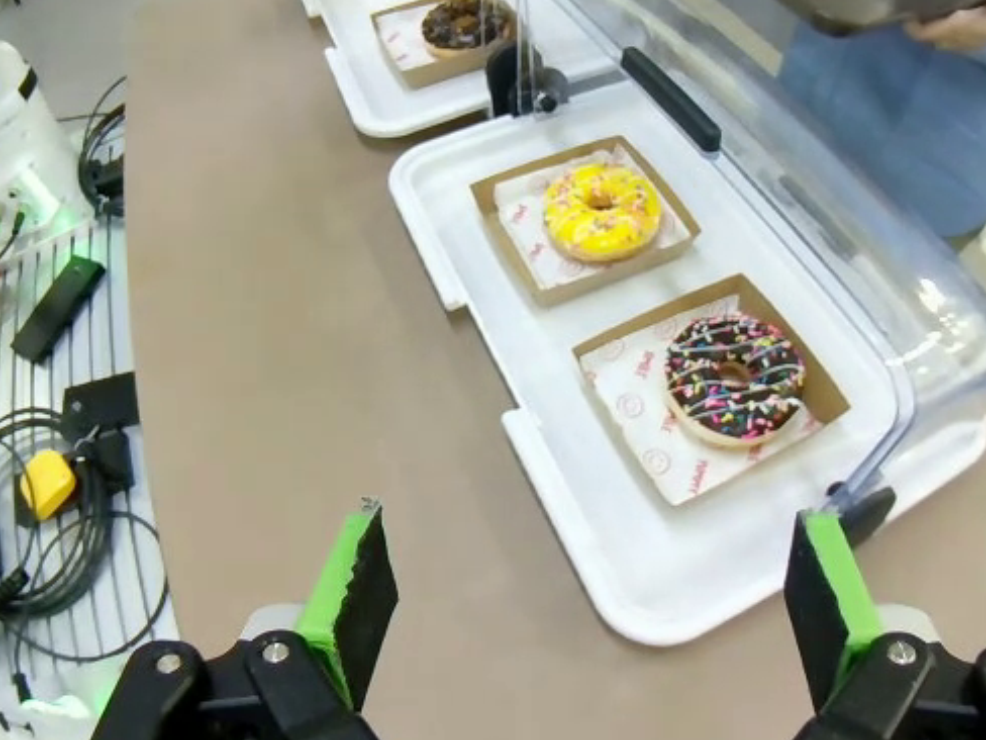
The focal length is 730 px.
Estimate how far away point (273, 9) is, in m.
0.838
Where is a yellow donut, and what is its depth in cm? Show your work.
Location: (603, 209)
Endpoints: (544, 213), (659, 213)
Apparent size = 659 − 544 = 115 px
Real size ≈ 9.0 cm
Depth = focal length × real size / apparent size = 730 × 9.0 / 115 = 57.1 cm
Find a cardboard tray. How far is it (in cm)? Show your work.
Location: (603, 275)
Endpoints: (500, 249), (668, 185)
Apparent size = √((668 − 500)² + (249 − 185)²) = 180 px
Real size ≈ 14.5 cm
Depth = focal length × real size / apparent size = 730 × 14.5 / 180 = 58.8 cm
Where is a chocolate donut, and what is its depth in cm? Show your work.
Location: (734, 371)
Endpoints: (665, 381), (803, 381)
Apparent size = 803 − 665 = 138 px
Real size ≈ 9.1 cm
Depth = focal length × real size / apparent size = 730 × 9.1 / 138 = 48.1 cm
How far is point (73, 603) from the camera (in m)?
0.552
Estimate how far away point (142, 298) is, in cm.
57.3
